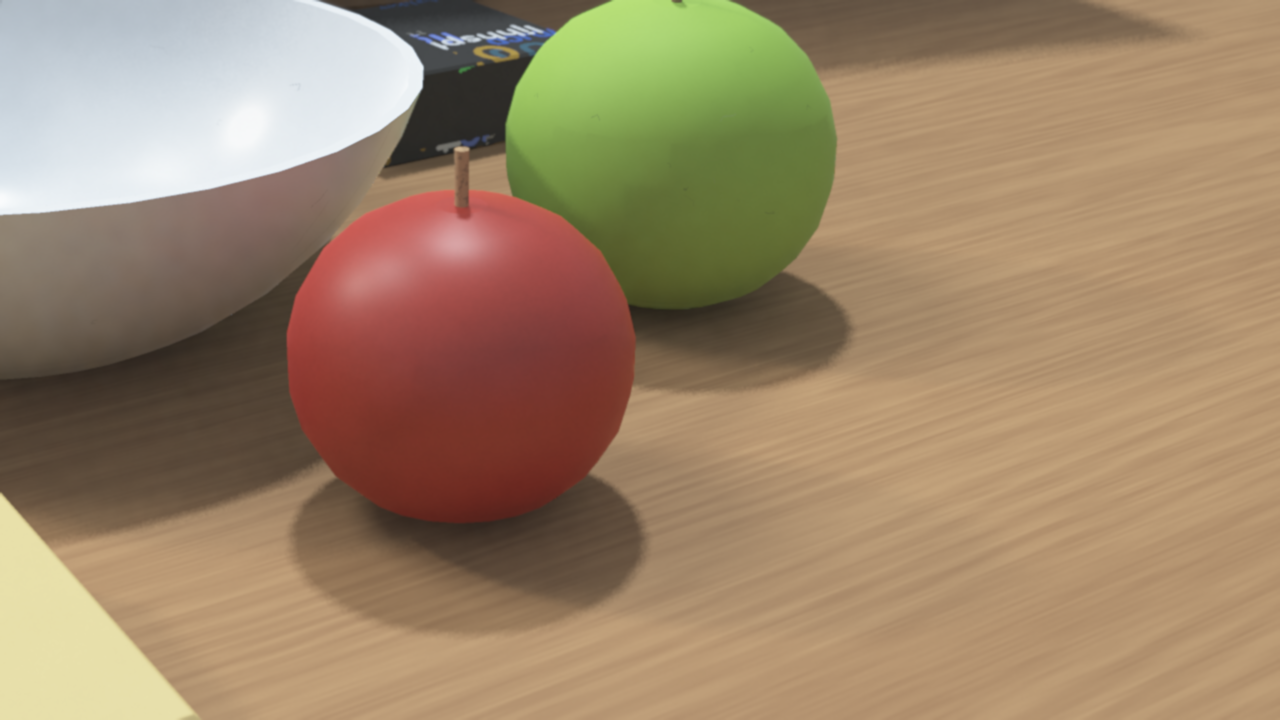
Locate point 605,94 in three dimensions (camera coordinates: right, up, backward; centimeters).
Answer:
(-0.7, 5.5, -43.8)

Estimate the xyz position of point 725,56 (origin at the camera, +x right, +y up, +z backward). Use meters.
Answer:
(0.018, 0.063, -0.440)

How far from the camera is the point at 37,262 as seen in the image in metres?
0.376

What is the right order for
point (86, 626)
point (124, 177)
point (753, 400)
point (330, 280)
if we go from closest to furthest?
point (86, 626)
point (330, 280)
point (753, 400)
point (124, 177)

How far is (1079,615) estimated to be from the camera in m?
0.357

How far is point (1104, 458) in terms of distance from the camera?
0.413 meters

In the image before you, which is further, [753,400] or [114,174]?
[114,174]

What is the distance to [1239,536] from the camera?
385 millimetres

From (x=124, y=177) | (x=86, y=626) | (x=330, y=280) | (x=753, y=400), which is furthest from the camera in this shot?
(x=124, y=177)

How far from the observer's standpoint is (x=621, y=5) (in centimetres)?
45.7

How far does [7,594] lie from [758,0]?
48.3 centimetres

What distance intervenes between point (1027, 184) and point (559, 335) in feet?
0.801

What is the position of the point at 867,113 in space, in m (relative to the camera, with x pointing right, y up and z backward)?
(0.067, 0.072, -0.617)

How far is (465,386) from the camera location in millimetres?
347

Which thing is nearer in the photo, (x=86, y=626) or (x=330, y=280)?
(x=86, y=626)

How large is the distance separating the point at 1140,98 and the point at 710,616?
0.342 metres

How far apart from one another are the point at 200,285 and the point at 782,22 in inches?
13.64

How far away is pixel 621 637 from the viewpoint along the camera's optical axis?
1.135ft

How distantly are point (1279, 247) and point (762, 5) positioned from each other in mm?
253

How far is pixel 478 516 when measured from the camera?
0.366 metres

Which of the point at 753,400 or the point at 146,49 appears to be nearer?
the point at 753,400

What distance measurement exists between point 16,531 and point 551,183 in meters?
0.164

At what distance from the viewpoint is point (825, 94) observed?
18.19 inches
